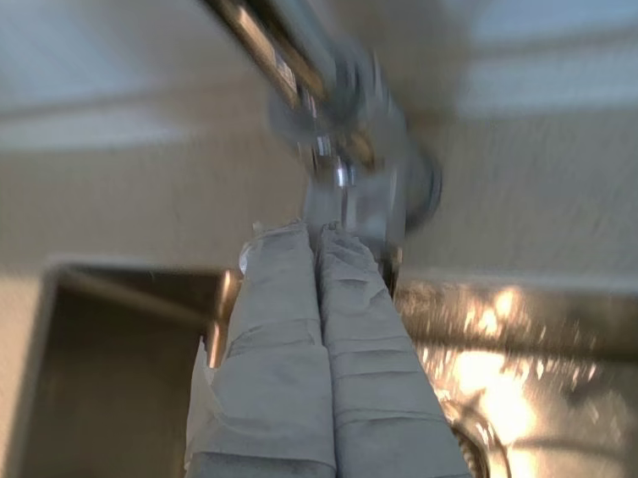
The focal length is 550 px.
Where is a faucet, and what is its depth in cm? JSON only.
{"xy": [335, 112], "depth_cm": 19.8}
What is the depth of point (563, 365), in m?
0.43
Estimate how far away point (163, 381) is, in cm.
51.8
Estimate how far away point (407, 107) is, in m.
0.29
